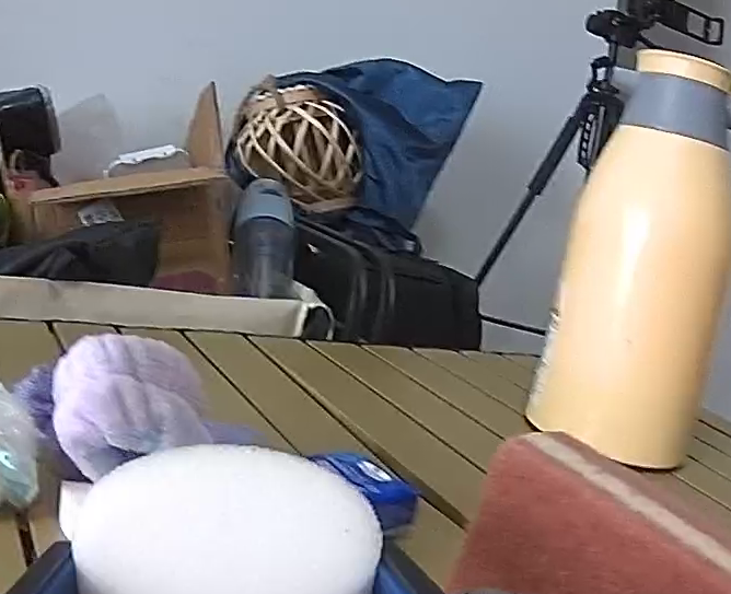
<question>Let me know the depth of the spot at (233, 391).</question>
<answer>Looks like 23.5 inches.</answer>
<question>Determine the distance from the spot at (300, 445) to the spot at (233, 391).</question>
<answer>About 4.0 inches.</answer>
<question>Find the real distance, not the image one, between the spot at (370, 18) and the spot at (665, 267).</question>
<answer>36.7 inches or so.</answer>
<question>Can you tell if the spot at (684, 241) is closer to the camera than the spot at (370, 18)?</question>
<answer>yep</answer>
<question>Work out how far the spot at (300, 445) is from the camera's viewpoint.</question>
<answer>Estimated at 20.4 inches.</answer>
<question>Distance from camera to the spot at (22, 119): does it exceed 20 inches?</question>
<answer>yep</answer>
<question>Work out how far the spot at (444, 359) is from the camera's viewpoint.</question>
<answer>I'd estimate 32.3 inches.</answer>
<question>How far is the spot at (444, 359) from the spot at (684, 241)?</question>
<answer>I get 12.3 inches.</answer>
